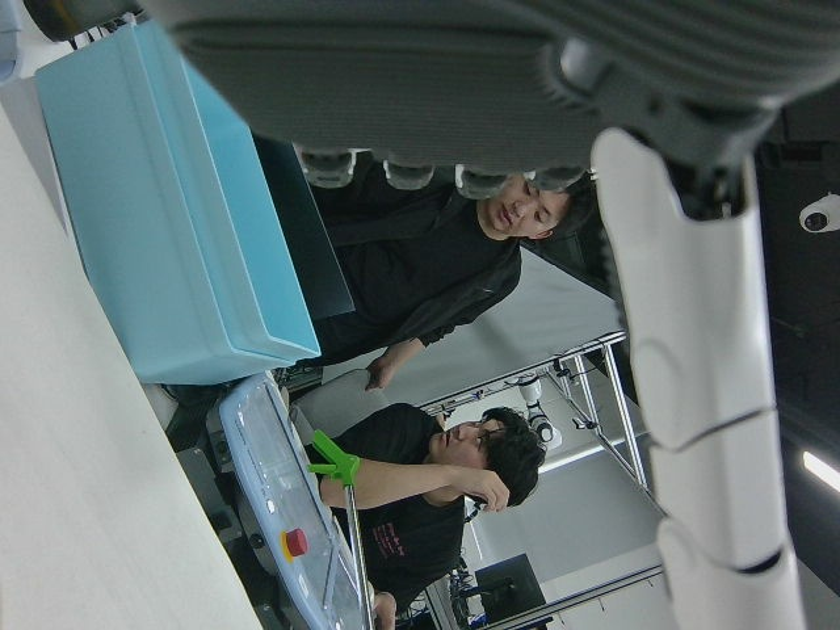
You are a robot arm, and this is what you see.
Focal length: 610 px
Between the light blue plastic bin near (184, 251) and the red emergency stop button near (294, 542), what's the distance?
Around 35.3 centimetres.
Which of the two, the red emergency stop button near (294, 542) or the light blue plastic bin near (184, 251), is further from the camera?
The red emergency stop button.
